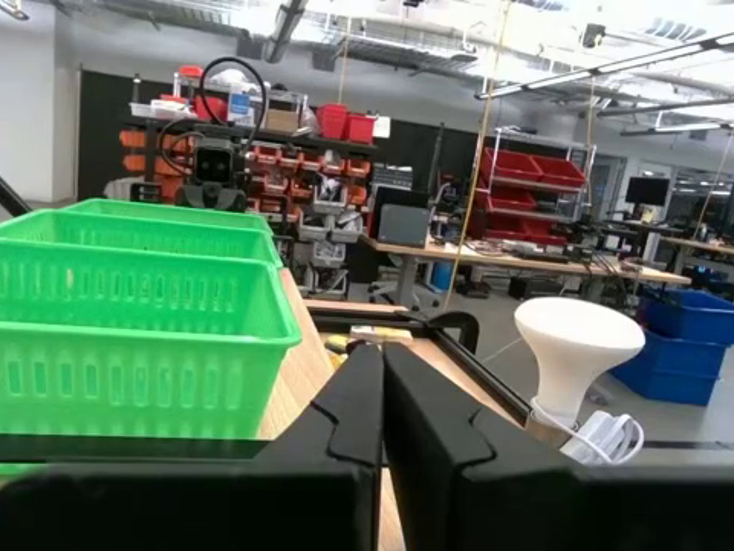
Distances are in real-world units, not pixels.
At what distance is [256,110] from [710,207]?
14.723 ft

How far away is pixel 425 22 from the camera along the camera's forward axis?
13.148 ft

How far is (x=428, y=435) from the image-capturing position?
70mm

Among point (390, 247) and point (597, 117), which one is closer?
point (390, 247)

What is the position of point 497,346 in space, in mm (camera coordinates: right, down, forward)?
(874, 482, 3414)

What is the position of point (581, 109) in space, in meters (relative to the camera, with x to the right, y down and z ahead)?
(2.028, -1.579, 4.841)

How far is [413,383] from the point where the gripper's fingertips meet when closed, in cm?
2.7

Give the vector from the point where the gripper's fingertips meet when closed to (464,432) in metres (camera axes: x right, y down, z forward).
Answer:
(0.011, 0.002, -0.043)

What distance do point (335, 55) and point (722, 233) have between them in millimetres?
3974

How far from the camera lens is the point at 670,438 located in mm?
2447

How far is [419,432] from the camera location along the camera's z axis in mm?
74

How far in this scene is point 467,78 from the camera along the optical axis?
474.9 cm

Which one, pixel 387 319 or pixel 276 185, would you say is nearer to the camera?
pixel 387 319

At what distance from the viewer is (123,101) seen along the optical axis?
4054mm

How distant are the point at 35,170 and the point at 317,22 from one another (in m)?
2.943

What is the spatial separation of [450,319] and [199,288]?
0.630m

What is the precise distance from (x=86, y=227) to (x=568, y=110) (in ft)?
17.020

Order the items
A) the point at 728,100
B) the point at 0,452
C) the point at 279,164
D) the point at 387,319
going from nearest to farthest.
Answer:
the point at 0,452
the point at 387,319
the point at 279,164
the point at 728,100

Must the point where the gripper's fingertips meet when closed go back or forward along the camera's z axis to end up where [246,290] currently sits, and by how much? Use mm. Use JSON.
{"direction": "forward", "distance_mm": 141}

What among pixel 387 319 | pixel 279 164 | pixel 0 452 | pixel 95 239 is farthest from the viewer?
pixel 279 164

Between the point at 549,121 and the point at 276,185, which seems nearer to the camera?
the point at 276,185

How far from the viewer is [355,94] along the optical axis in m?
4.625

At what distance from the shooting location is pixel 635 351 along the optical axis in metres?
0.368

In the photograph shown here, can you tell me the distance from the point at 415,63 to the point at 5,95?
377.5 centimetres

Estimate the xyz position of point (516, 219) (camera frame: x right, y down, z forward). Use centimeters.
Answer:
(118.6, -44.9, 406.8)

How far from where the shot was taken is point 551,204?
4.227m

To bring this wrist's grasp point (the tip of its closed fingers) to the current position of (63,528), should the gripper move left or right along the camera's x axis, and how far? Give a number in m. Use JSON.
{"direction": "left", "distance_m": 0.024}
